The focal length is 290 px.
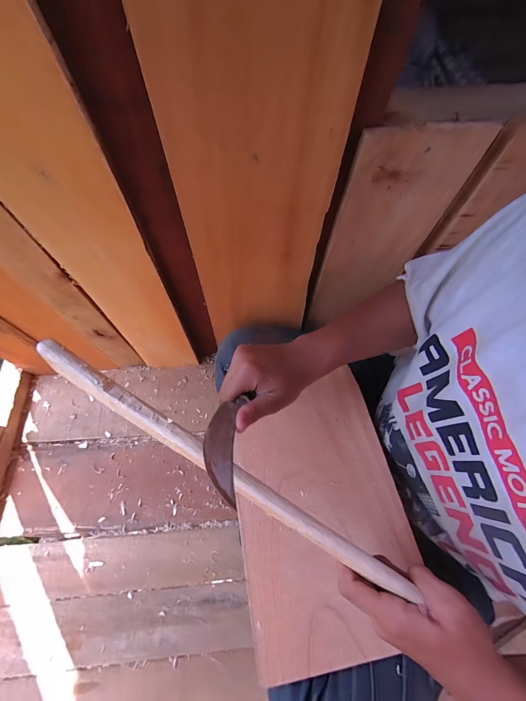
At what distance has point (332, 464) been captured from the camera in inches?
15.46

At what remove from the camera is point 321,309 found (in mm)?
513

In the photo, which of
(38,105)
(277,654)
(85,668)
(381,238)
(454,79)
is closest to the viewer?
(38,105)

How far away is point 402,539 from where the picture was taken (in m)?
0.35

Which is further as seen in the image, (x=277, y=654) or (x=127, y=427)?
(x=127, y=427)

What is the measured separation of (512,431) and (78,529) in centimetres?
69.2

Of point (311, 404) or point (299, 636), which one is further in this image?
point (311, 404)

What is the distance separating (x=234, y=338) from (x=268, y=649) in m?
0.40

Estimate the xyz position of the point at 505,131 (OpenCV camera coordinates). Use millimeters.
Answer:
(233, -211, 282)

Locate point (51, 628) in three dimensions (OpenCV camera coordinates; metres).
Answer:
(-0.355, 0.468, 0.493)

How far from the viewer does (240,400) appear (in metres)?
0.29

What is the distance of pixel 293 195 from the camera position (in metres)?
0.31

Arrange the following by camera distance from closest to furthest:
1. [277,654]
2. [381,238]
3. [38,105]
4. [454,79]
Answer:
[38,105], [277,654], [381,238], [454,79]

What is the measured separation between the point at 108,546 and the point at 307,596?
0.41 metres

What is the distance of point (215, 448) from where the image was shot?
227mm

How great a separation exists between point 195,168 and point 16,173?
0.16 meters

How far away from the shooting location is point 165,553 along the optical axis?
1.785 ft

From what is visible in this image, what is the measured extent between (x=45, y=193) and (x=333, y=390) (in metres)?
0.41

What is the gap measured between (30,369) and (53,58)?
624mm

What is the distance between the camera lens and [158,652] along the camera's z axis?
48.5 cm

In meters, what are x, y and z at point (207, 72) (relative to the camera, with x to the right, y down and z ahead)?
(-0.043, -0.213, 0.225)

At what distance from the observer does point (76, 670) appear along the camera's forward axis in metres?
0.48

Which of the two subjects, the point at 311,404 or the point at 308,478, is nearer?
the point at 308,478
